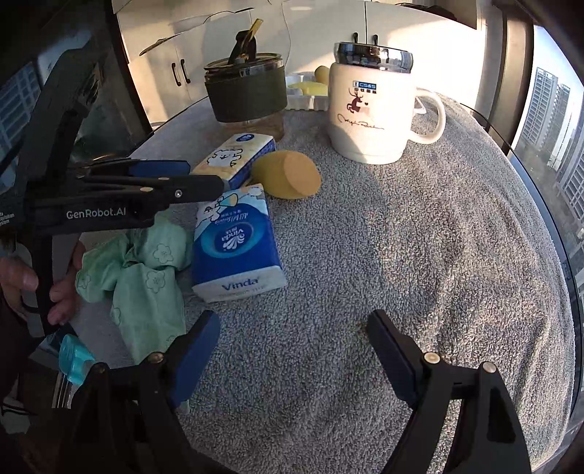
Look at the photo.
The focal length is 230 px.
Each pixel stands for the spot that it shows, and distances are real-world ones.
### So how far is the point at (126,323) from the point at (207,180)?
About 10.3 cm.

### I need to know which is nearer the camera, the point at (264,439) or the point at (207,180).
The point at (264,439).

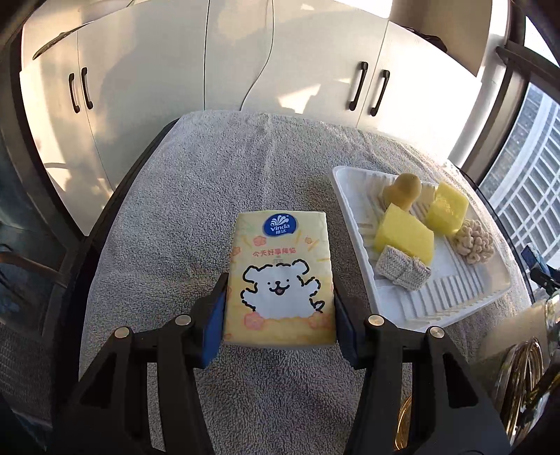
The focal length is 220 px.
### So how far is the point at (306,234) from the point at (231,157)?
About 19.6 cm.

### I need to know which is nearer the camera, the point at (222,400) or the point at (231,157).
The point at (222,400).

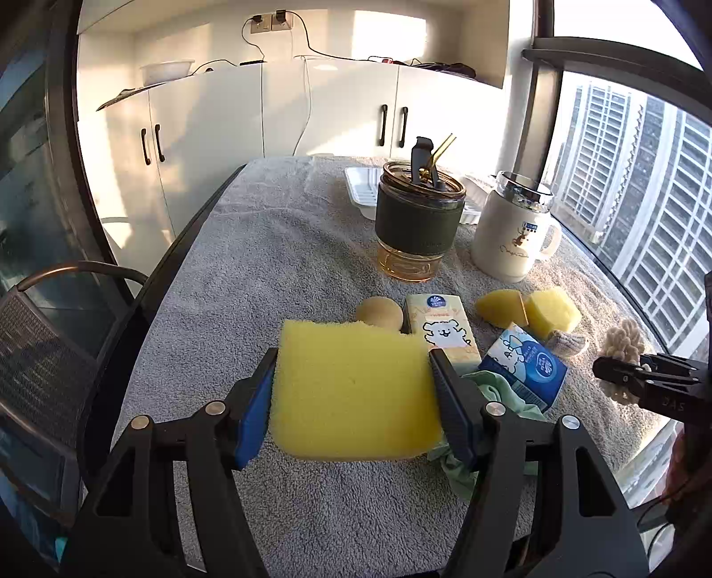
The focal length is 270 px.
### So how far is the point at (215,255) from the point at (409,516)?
About 33.4 cm.

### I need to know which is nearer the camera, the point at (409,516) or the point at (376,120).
The point at (409,516).

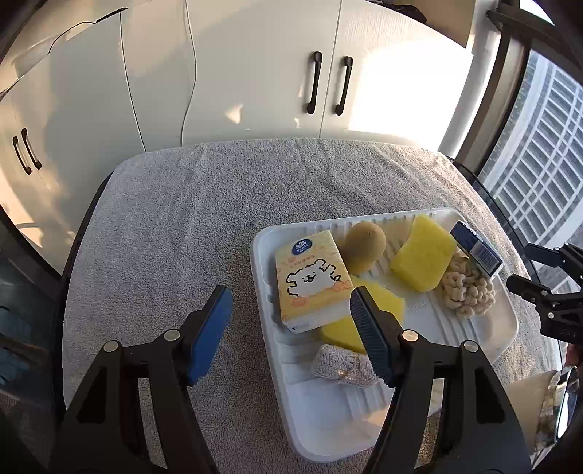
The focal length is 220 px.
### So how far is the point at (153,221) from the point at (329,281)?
About 20.8 cm.

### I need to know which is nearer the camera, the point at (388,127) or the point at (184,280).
The point at (184,280).

